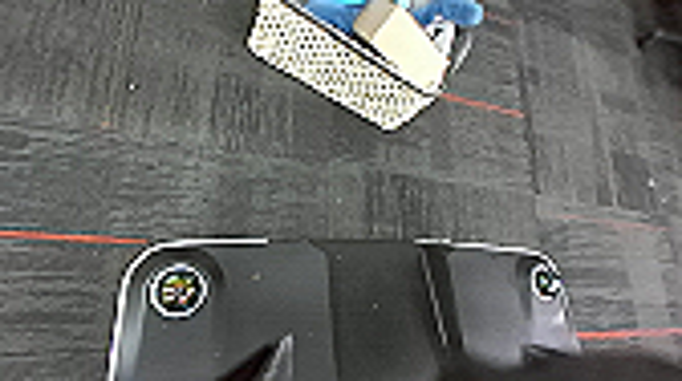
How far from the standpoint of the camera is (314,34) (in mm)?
685

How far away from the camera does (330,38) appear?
0.681 metres

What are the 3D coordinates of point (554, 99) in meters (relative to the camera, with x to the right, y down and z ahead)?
(0.707, -0.330, 1.176)

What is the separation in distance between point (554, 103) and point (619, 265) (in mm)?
545

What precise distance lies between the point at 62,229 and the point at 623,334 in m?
1.397

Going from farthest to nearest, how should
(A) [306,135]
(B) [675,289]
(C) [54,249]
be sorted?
(B) [675,289], (A) [306,135], (C) [54,249]

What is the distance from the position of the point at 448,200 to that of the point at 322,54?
465 mm

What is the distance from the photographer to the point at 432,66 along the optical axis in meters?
0.733

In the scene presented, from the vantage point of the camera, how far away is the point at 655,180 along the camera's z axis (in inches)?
51.27

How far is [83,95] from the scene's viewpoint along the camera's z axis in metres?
0.640

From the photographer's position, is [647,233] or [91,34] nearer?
[91,34]

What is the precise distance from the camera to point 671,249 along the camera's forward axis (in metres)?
1.244

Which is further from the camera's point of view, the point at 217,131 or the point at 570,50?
the point at 570,50

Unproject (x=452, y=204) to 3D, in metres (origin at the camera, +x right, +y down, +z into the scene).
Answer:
(0.292, 0.010, 0.915)

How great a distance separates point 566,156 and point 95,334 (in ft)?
4.215

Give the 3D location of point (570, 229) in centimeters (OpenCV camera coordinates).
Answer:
(68.8, 8.4, 106.4)

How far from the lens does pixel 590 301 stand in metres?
1.026

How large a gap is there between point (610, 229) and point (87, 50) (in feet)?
4.754

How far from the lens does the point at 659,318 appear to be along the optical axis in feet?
3.710

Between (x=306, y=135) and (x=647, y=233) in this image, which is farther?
(x=647, y=233)

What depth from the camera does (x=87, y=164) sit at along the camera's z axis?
2.028ft

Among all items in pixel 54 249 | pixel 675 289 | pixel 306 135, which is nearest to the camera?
pixel 54 249

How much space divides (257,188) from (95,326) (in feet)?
1.158
